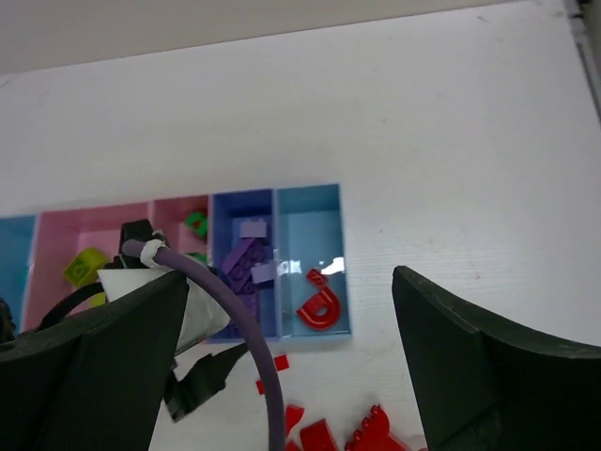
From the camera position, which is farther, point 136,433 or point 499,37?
point 499,37

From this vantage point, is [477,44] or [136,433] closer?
[136,433]

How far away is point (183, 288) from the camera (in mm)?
146

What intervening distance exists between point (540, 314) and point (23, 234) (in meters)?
0.666

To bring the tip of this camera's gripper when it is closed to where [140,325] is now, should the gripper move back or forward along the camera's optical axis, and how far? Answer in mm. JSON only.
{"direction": "back", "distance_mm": 43}

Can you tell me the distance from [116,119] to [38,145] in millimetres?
132

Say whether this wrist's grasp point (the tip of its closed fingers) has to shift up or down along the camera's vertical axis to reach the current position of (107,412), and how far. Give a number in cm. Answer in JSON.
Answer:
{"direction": "down", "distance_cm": 2.5}

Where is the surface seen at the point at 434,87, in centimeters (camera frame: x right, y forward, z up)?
(17.9, 50.1, 19.1)

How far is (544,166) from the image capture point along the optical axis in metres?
0.453

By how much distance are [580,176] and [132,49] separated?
0.651 metres

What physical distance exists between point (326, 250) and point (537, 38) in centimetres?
41.0

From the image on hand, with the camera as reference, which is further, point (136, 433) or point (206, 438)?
point (206, 438)

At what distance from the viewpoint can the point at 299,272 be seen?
45.7 centimetres

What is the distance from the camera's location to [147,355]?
4.36 inches

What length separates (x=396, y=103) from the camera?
503mm

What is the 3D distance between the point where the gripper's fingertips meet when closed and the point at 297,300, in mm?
308

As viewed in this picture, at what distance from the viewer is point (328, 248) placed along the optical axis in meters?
0.460

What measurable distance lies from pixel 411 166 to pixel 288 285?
0.217m

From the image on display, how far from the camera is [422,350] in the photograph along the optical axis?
0.113 metres

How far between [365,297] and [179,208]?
0.251 metres

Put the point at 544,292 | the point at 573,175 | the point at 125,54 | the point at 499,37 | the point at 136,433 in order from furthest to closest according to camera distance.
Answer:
the point at 125,54, the point at 499,37, the point at 573,175, the point at 544,292, the point at 136,433

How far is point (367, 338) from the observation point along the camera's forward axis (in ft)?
1.409

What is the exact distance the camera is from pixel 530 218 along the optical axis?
439 millimetres

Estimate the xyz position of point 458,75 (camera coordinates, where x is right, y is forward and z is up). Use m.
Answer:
(0.213, 0.501, 0.208)

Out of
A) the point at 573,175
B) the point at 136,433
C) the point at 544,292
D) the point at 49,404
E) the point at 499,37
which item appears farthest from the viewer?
the point at 499,37

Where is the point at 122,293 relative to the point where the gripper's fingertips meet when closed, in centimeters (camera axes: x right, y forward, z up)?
(-8.0, 2.7, -1.2)

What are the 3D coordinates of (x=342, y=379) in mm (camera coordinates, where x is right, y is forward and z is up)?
(46, 422, -172)
